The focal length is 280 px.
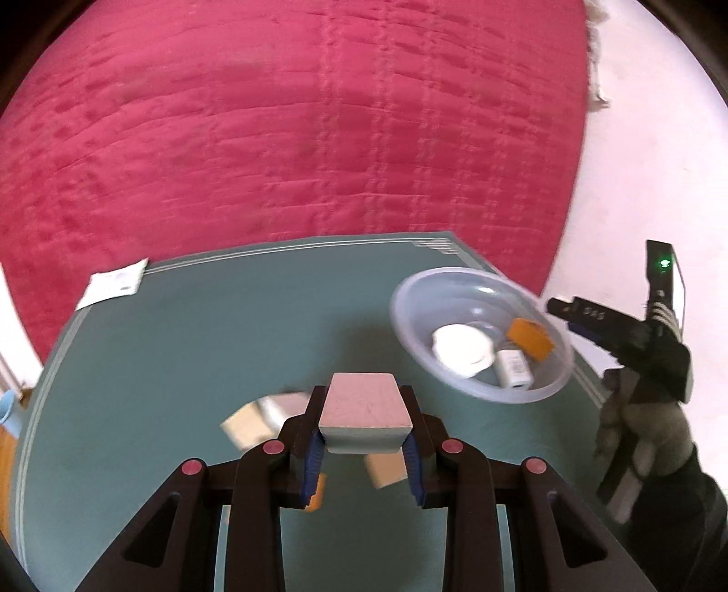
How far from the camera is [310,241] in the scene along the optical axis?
0.493 meters

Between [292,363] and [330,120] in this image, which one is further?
[330,120]

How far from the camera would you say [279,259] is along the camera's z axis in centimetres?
43.8

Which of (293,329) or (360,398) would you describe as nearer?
(360,398)

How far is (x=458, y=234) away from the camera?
616 mm

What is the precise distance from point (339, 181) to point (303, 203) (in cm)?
7.8

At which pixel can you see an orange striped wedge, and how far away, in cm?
[530,338], 29.3 cm

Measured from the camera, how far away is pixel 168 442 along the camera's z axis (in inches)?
7.28

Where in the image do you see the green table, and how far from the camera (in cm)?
(219, 346), 28.2 cm

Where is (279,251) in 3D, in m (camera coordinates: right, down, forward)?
(-0.150, -0.118, 0.459)

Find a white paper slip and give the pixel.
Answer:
(114, 287)

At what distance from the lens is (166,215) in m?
0.390

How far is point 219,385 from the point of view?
24.3 cm

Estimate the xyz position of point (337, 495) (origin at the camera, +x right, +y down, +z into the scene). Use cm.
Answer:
(-2.1, 12.9, 17.6)

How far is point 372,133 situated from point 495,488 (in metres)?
0.536

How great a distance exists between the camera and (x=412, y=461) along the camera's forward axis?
0.259ft

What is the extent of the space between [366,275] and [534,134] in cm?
58.5

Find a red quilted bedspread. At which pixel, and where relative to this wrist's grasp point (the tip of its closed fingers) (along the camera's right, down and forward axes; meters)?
(291, 137), offset (-0.128, -0.349, 0.267)

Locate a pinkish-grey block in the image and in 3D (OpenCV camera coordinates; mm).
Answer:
(365, 408), at (0, 32, 97)

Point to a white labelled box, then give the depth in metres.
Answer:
[513, 368], 0.254 metres

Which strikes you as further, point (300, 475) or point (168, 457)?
point (168, 457)

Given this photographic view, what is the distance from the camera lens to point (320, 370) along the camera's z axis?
271 mm

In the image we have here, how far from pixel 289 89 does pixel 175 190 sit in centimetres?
26.2
